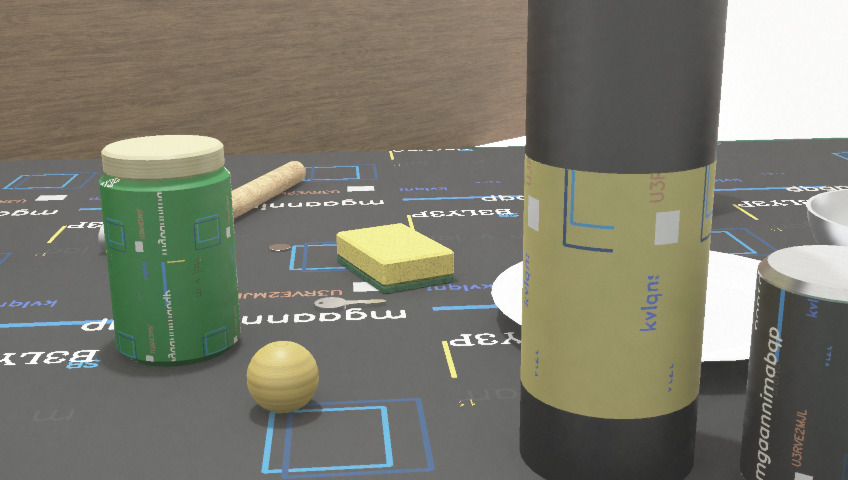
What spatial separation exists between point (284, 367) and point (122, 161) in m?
0.160

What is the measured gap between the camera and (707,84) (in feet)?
1.395

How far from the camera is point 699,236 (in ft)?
1.462

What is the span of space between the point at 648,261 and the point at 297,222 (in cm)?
55.3

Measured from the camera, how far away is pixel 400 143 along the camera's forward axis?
4.832m

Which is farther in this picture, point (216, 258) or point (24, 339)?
point (24, 339)

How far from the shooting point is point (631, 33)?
408mm

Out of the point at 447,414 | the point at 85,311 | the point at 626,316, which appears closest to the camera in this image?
the point at 626,316

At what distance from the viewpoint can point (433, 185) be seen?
108.4cm

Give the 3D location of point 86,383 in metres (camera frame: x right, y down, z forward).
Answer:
(-0.202, 0.086, 0.595)

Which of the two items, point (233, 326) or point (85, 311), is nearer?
point (233, 326)

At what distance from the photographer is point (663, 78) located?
413 millimetres

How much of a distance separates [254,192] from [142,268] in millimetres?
386

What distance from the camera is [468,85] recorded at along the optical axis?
16.724ft

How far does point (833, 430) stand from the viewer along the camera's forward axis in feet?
1.406

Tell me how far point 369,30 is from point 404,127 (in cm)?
52.2

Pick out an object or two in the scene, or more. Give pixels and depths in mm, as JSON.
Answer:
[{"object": "ball", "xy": [282, 377], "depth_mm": 534}, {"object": "jar", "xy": [170, 249], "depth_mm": 592}]

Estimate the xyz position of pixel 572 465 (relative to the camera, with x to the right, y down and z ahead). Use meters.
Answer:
(0.070, 0.107, 0.470)
